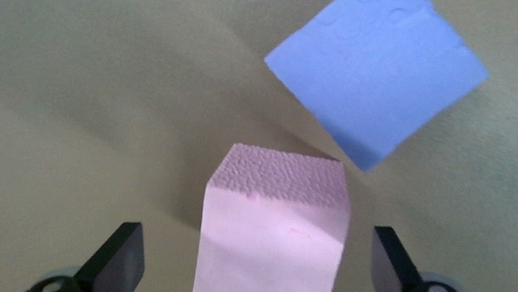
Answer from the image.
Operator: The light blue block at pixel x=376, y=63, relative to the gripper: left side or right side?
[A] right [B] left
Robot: A
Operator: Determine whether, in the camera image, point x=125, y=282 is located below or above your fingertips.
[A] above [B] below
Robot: B
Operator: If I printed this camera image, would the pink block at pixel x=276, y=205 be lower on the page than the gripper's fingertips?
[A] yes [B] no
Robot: B
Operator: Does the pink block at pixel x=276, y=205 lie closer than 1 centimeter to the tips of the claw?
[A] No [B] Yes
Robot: A
